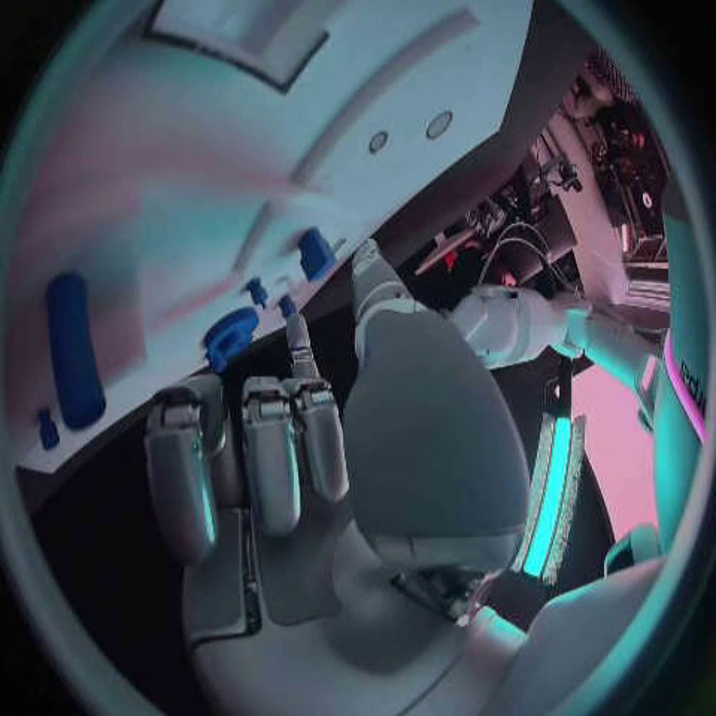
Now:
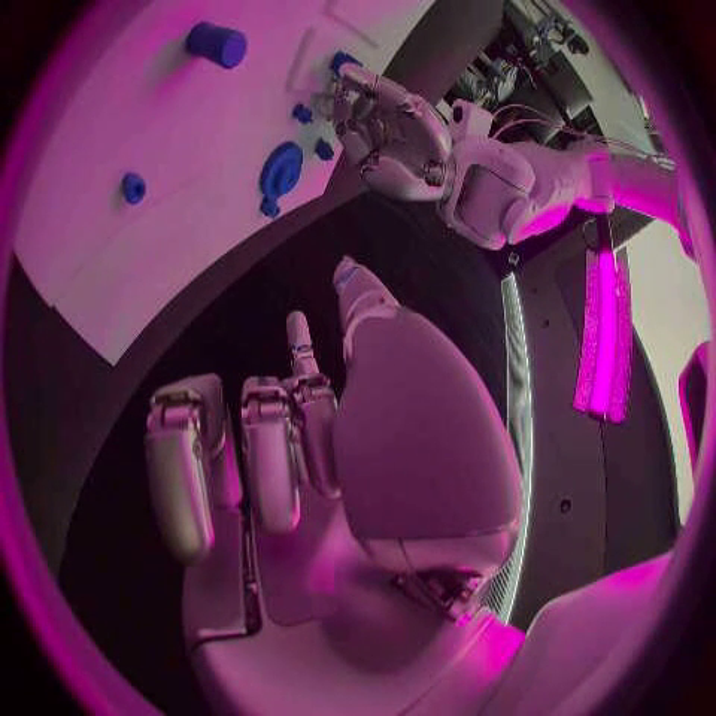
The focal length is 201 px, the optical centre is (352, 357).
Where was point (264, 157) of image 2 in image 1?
[208, 325]
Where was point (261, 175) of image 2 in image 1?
[204, 339]
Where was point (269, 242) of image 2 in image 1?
hidden
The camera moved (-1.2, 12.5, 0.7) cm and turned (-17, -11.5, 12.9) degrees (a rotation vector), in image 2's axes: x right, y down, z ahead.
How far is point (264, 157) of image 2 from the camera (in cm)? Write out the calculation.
Same point in image 1: (208, 325)
Lens distortion: too large to triangulate
Estimated depth: about 15.9 cm
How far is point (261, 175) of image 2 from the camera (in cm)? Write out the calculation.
Same point in image 1: (204, 339)
Lens distortion: too large to triangulate
Estimated depth: about 17.5 cm
